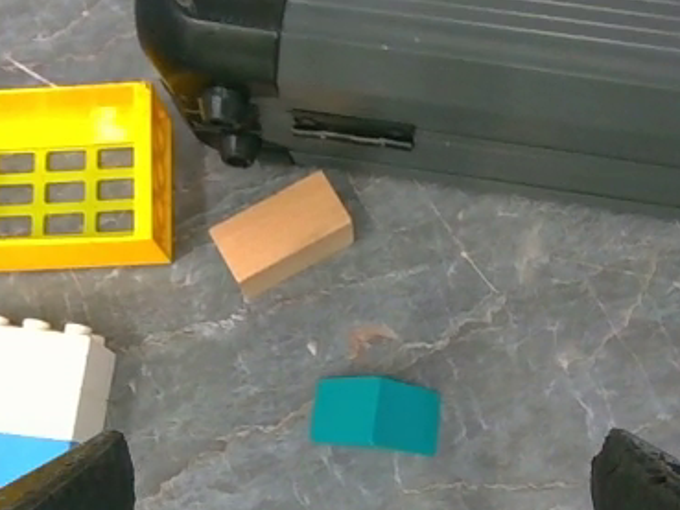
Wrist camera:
I want to know how far the yellow grid block at column 34, row 168 is from the camera. Use cm.
33.2 cm
I want to know how far the tan block at column 290, row 232 is from the camera. Use cm.
30.4 cm
I want to know how far the small teal block at column 376, row 413 is from the camera. Use cm.
29.3 cm
width of the tan block at column 290, row 232 in cm?
3.0 cm
Whats the length of the tan block at column 290, row 232
Use cm.
5.0 cm
